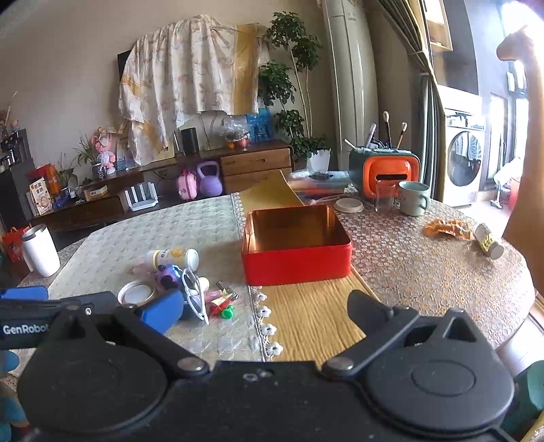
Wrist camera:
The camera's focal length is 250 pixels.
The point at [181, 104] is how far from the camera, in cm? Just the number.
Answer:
168.7
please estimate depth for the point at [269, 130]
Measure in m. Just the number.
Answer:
1.977
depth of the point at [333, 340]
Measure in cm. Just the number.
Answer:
30.4
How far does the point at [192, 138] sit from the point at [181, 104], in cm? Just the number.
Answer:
30.4
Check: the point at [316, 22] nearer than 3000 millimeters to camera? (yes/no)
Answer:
Yes.
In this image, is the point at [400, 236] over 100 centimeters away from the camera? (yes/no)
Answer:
No.
